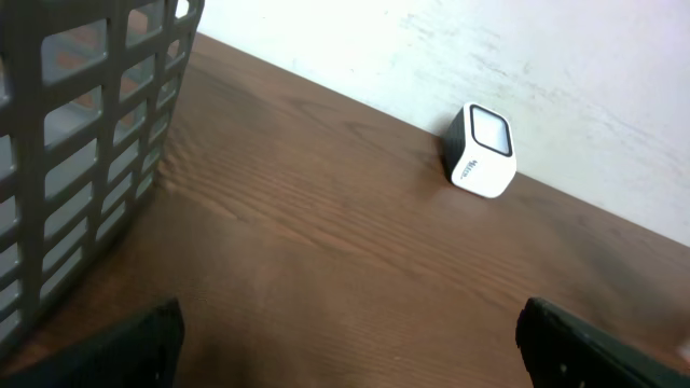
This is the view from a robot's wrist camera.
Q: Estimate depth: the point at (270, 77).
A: 51.3 cm, roughly.
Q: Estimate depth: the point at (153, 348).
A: 8.4 cm, roughly.
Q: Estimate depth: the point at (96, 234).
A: 17.6 cm, roughly.
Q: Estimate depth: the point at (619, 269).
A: 52.7 cm, roughly.
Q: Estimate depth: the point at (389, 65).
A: 54.5 cm, roughly.
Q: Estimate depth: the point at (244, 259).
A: 26.8 cm, roughly.
